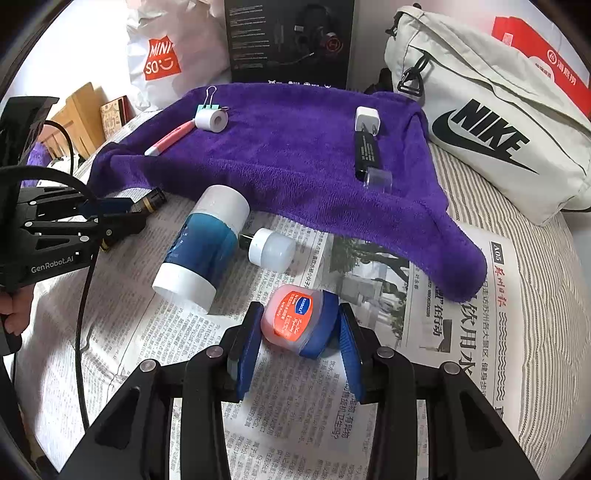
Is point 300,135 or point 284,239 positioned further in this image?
point 300,135

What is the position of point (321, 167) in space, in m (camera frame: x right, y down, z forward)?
(0.019, -0.075, 0.192)

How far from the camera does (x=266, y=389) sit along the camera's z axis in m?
0.10

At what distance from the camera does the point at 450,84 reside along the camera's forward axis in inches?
6.34

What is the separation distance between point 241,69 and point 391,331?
442 mm

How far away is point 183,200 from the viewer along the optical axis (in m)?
0.18

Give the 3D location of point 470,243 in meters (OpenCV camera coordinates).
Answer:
(0.107, -0.005, 0.114)

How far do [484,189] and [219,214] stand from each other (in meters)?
0.29

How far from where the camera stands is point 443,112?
0.19 meters

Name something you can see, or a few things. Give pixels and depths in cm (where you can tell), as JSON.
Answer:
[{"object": "small pink Vaseline jar", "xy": [292, 319], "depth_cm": 10.6}, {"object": "small white plug light", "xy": [272, 249], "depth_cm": 12.8}, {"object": "striped bedsheet", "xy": [536, 332]}, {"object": "blue bottle", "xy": [203, 244], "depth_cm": 11.8}]

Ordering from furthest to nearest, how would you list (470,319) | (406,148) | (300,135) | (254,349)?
(300,135) → (406,148) → (470,319) → (254,349)

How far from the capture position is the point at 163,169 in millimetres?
159

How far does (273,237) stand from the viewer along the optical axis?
0.428 feet

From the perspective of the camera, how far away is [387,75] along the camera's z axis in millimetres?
293

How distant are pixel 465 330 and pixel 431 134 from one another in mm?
239

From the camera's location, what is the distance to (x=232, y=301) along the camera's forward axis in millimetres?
130

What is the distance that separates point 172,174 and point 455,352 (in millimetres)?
247

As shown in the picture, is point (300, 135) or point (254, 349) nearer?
point (254, 349)
